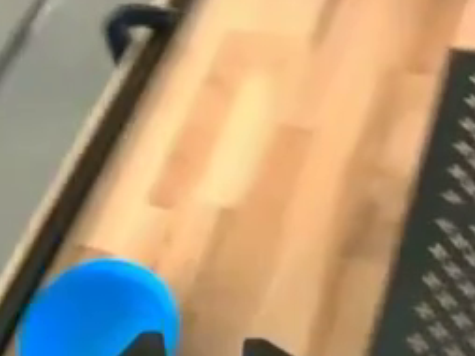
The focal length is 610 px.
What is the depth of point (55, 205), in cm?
54.8
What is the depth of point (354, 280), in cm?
45.4
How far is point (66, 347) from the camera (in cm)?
47.2
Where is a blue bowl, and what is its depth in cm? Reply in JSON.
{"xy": [105, 300], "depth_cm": 48.1}
